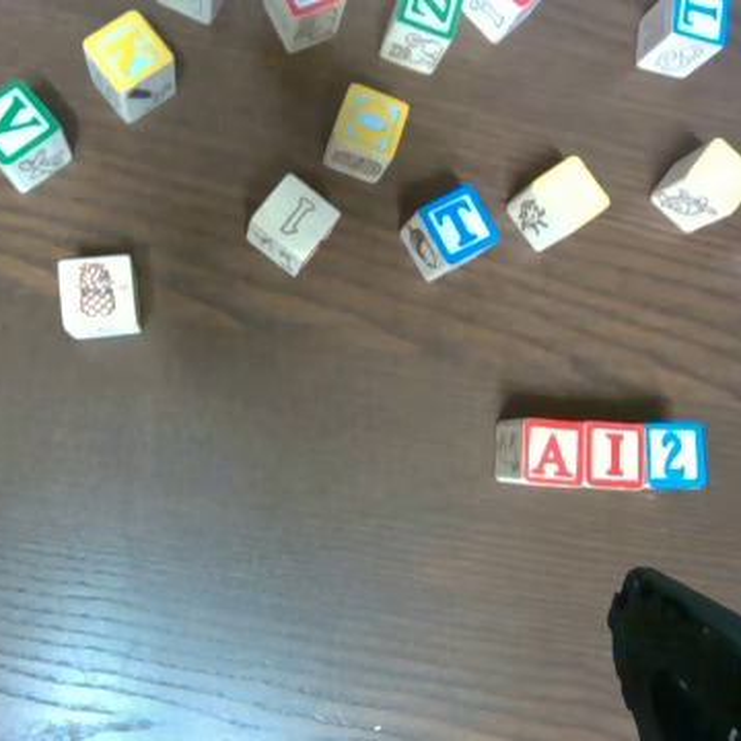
Prompt: If the plain block @ (562, 198) tows the pineapple-picture block @ (97, 278) behind it, which way is the pair heading in the image, right or left?
A: left
B: right
Response: B

Prompt: Suppose the plain block @ (562, 198) got nudged directly toward the pineapple-picture block @ (97, 278). Would it move to the right or left in the image?
A: right
B: left
Response: B

